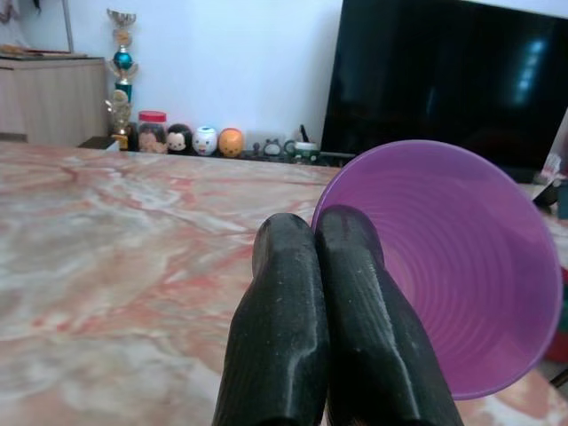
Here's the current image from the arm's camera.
Input: Quick check: how far is point (35, 193) from the cup seen at (453, 267)? (in mm)
Output: around 622 millimetres
Input: Quick one: how much further out is the cup seen at (453, 267) than point (344, 289)? (in mm)
Output: around 71 millimetres
Input: What's the distance from my viewpoint to point (94, 359)? (in mm)
Output: around 285 millimetres
